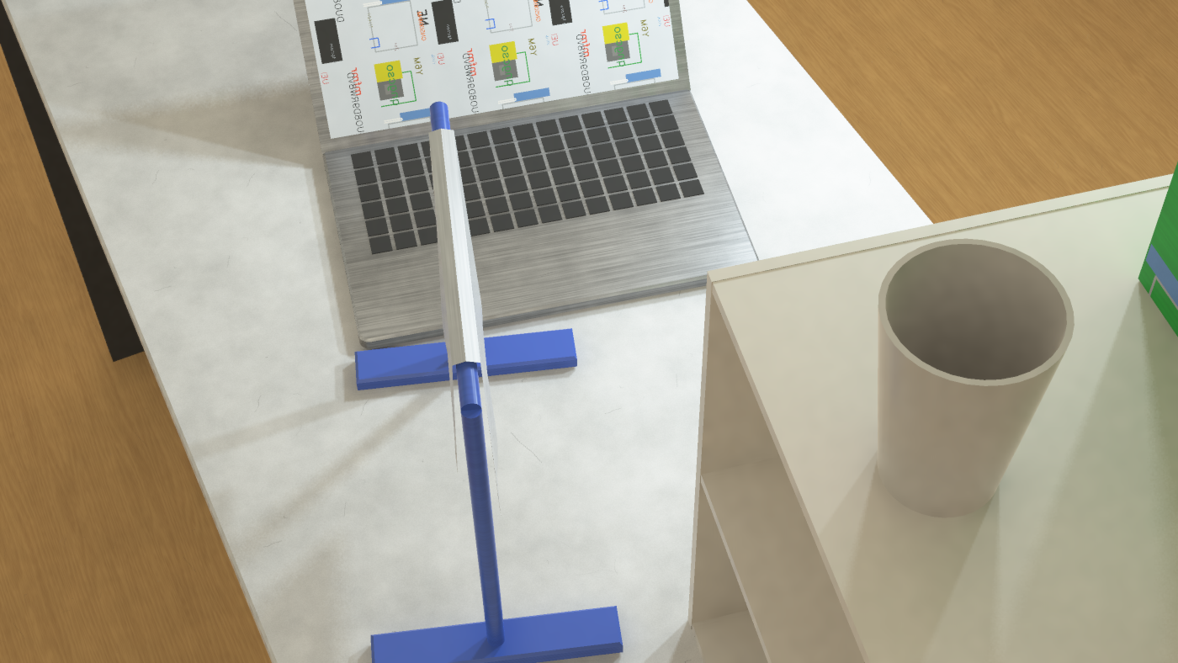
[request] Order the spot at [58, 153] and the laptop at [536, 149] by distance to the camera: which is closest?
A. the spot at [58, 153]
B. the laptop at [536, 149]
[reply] B
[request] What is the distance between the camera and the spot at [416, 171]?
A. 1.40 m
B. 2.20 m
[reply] A
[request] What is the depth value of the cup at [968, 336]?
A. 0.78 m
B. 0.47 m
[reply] A
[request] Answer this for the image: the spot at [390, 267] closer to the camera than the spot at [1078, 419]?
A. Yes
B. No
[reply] B
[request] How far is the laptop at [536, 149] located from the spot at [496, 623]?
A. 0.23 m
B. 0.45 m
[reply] B
